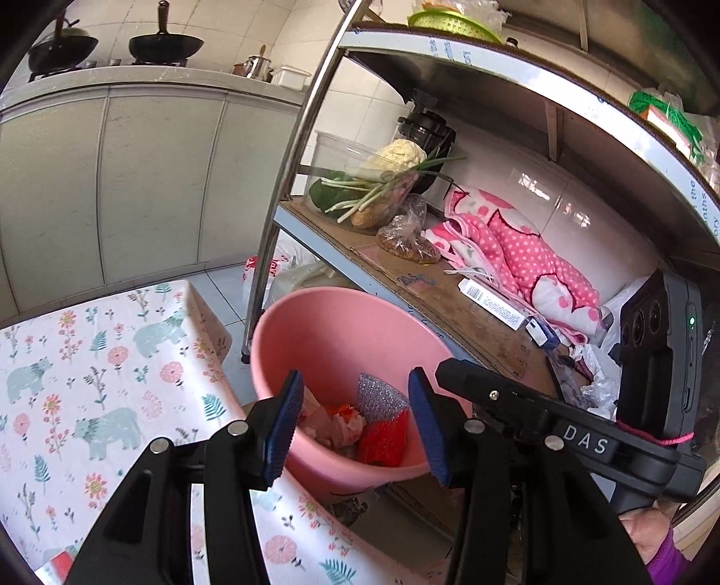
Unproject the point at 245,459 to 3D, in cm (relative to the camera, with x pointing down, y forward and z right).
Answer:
(4.4, 6.6, -3.2)

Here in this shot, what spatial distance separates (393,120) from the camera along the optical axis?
2.374ft

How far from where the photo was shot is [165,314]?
0.232m

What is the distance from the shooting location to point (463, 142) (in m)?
0.618

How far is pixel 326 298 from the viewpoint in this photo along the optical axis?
0.317m

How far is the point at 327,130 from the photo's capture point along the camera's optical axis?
0.885m

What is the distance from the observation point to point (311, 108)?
42.3cm

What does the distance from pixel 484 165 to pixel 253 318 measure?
2.397 feet

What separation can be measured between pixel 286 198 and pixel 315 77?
10.28 inches

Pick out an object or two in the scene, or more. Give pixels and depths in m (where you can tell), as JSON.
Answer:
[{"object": "white box", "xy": [493, 304], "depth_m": 0.426}, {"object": "floral bear-print cloth", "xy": [90, 383]}, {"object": "food bag", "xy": [407, 239], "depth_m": 0.481}, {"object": "red wrapper", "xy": [385, 439], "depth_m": 0.320}, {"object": "pink dotted blanket", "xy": [518, 252], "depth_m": 0.520}, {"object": "metal shelf", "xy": [405, 279], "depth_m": 0.413}]

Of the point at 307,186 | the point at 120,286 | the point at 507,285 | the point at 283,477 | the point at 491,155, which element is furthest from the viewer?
the point at 120,286

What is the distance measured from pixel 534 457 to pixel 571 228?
2.263 feet

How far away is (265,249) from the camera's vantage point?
587mm

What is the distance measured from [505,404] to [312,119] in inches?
21.31

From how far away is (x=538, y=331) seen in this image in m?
0.418

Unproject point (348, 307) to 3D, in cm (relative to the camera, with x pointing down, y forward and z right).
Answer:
(0.1, 33.7, -1.2)

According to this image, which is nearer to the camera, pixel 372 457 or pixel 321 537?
pixel 321 537

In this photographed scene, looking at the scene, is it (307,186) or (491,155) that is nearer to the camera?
(307,186)
